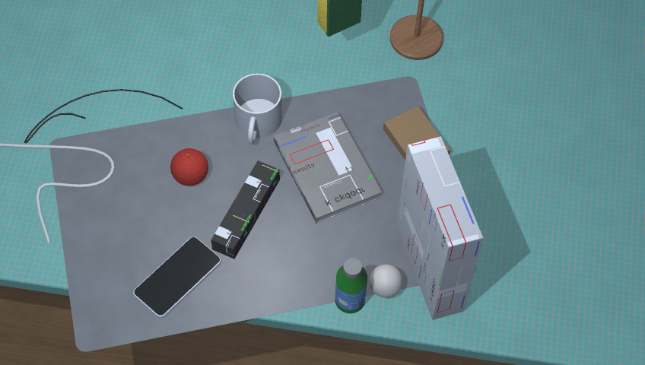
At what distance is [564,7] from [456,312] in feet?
2.316

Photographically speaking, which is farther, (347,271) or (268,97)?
(268,97)

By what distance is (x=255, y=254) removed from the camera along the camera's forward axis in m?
2.152

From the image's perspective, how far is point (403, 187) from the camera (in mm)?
2057

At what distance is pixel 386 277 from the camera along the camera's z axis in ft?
6.794

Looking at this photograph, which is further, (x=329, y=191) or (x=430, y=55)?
(x=430, y=55)

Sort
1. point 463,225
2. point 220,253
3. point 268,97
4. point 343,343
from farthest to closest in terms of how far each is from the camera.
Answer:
point 343,343
point 268,97
point 220,253
point 463,225

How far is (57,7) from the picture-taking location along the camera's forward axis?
2.419 meters

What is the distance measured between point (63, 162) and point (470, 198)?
738 millimetres

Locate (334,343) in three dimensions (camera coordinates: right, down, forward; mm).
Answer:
(26, 356, 2738)

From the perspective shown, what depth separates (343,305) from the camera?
2076mm

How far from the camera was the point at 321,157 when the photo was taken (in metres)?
2.230

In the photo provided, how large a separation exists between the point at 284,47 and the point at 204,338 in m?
0.729

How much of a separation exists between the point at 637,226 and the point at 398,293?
1.471ft

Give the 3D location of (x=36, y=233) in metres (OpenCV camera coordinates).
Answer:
(-0.502, 0.090, 2.167)

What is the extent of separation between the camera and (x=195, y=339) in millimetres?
2737

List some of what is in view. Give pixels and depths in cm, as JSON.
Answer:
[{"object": "mug", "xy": [257, 106], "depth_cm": 230.4}, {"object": "ball", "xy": [386, 280], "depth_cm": 207.0}]

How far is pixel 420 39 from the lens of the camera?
2377mm
